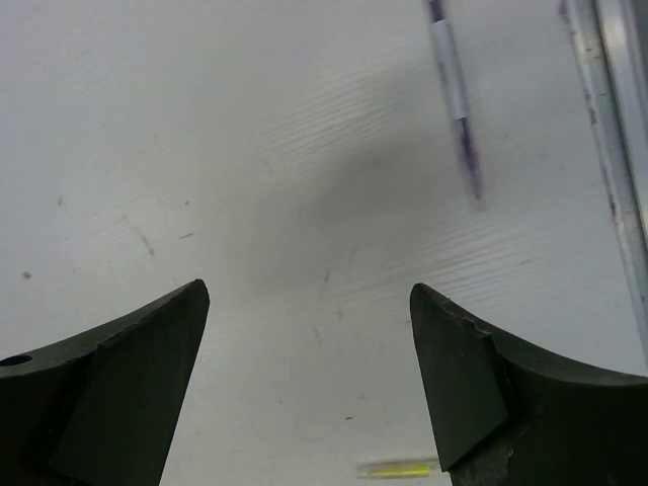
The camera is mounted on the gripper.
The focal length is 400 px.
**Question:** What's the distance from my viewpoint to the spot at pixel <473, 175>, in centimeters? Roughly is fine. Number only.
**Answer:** 22

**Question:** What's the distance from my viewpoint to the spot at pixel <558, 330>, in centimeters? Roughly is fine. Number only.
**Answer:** 24

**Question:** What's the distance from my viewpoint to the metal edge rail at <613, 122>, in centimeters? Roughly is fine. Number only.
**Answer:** 20

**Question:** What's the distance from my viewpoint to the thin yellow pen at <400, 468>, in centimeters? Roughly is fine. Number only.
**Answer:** 29

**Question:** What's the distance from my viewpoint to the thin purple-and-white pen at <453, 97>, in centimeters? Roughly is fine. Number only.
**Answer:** 21

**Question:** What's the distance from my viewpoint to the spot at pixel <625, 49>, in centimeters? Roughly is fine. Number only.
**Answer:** 19

